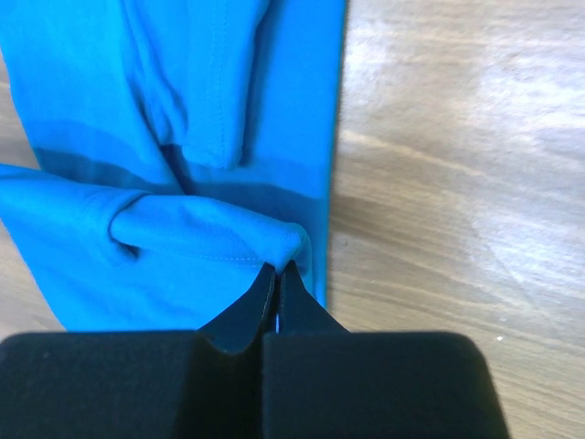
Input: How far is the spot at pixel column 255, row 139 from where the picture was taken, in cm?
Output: 16.6 centimetres
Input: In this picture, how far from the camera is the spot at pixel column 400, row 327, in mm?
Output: 183 millimetres
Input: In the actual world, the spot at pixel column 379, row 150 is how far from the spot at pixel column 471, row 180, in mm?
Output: 39 millimetres
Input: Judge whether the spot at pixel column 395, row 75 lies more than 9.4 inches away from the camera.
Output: no
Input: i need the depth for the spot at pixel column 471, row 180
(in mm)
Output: 145 millimetres
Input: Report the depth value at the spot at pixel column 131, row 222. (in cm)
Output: 17.1 centimetres
